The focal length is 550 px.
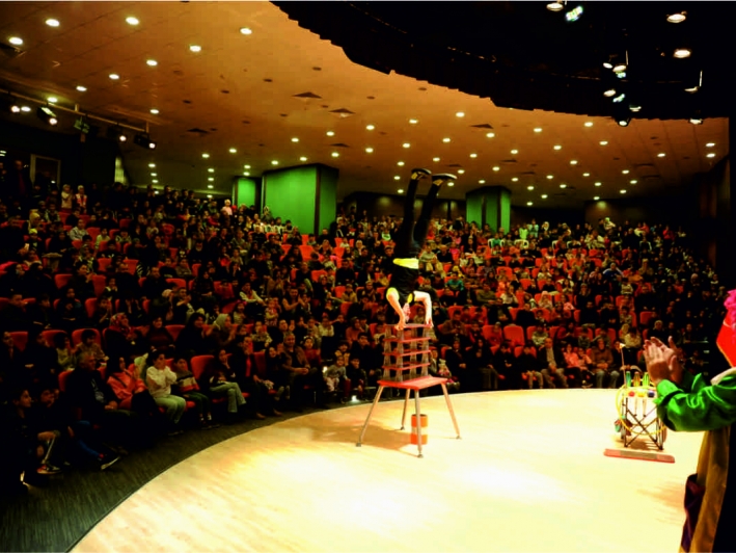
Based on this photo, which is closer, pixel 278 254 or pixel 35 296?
pixel 35 296

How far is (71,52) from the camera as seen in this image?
790 cm

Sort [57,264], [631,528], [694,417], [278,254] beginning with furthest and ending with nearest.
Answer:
[278,254], [57,264], [631,528], [694,417]

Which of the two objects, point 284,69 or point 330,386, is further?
point 284,69

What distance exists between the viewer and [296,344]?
7181 millimetres

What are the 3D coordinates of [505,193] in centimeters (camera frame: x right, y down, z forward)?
(458, -276, 1840)

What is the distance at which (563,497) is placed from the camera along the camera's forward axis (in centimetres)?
369

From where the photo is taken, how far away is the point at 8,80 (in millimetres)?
9154

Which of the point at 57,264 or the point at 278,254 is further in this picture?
the point at 278,254

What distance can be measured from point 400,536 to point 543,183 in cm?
1607

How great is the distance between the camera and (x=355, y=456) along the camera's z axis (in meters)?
4.53

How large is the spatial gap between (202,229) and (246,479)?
7.68 metres

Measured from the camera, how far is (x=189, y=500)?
355 centimetres

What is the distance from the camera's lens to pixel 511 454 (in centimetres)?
466

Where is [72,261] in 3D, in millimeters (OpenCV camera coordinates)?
(-4118, -210, 7668)

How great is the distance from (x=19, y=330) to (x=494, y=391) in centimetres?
599

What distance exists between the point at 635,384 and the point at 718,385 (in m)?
4.60

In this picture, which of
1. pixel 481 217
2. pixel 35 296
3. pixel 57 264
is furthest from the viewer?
pixel 481 217

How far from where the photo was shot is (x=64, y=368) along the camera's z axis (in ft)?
17.0

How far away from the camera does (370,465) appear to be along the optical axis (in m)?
4.31

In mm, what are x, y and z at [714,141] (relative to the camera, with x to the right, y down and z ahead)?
(7449, -2888, 11821)

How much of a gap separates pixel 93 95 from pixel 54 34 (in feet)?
8.18

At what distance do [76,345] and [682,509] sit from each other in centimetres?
550
